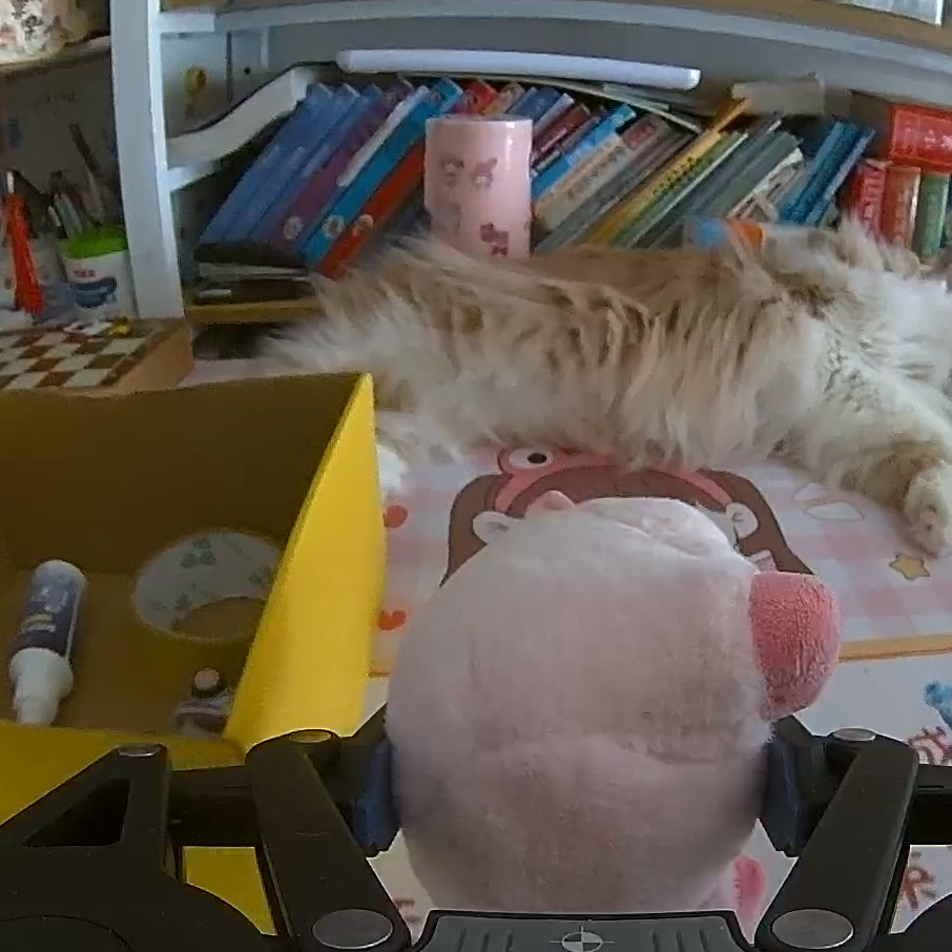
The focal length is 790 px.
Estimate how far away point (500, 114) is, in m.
0.627
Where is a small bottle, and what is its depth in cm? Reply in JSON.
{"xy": [42, 674], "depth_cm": 28.2}
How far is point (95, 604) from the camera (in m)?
0.356
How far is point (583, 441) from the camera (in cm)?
51.2
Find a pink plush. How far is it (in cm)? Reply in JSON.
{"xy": [591, 687], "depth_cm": 10.7}
